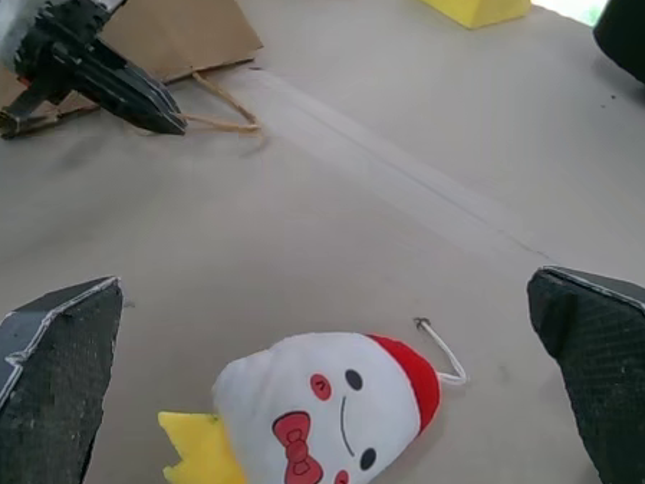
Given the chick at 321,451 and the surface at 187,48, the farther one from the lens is the surface at 187,48.
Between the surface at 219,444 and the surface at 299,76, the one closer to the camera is the surface at 219,444.
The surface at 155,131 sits 357 mm from the camera.
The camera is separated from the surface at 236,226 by 332 mm.
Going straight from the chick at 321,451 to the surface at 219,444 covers 37 mm.
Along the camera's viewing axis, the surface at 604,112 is 500 mm out.
